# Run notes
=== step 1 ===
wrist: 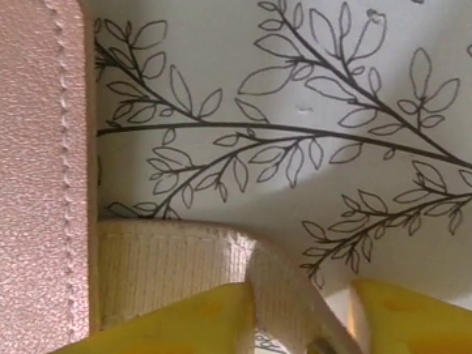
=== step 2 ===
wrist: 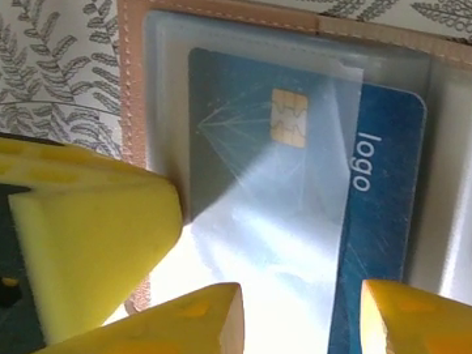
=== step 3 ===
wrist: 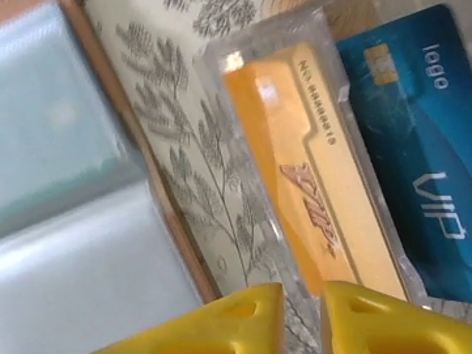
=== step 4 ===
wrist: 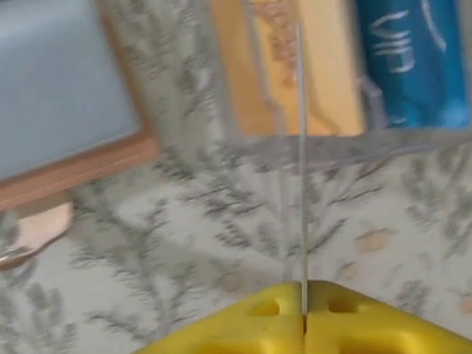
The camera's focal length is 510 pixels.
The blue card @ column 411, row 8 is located 11 centimetres from the end effector's fingertips.
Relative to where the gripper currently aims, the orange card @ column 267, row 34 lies 1 centimetre to the left and 2 centimetres up.
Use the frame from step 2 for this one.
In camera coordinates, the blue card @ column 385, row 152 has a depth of 10 centimetres.
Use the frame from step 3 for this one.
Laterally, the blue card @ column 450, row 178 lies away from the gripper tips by 4 centimetres to the right.
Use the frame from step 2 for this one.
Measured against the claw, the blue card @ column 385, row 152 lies right.
